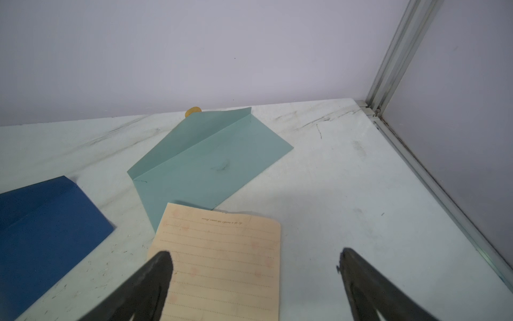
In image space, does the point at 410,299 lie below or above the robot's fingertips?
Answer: Below.
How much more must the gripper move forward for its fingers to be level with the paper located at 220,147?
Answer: ~20.9 cm.
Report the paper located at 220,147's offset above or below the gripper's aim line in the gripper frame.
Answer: 3.2 cm down.
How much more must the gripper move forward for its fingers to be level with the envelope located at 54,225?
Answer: ~9.5 cm.
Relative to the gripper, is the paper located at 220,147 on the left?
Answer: Yes.
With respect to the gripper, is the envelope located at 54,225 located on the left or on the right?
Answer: Left.
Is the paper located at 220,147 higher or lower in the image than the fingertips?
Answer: Higher.
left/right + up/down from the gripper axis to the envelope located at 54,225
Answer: 24.3 cm to the left; 7.9 cm down.
